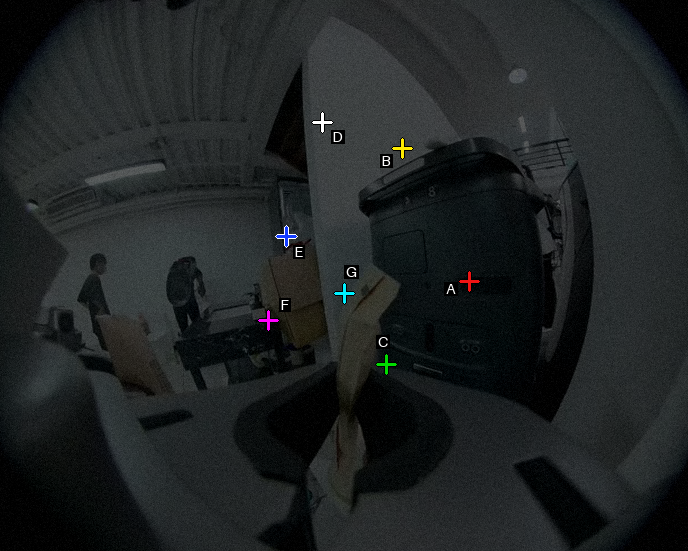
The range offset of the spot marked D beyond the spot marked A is 36.3 cm.
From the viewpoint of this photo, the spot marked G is 77.2 cm away.
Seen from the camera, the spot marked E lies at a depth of 149.6 cm.
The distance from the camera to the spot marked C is 60.1 cm.
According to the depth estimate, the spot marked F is 81.4 cm from the camera.
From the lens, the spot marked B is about 107.9 cm away.
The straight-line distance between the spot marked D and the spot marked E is 99.0 cm.
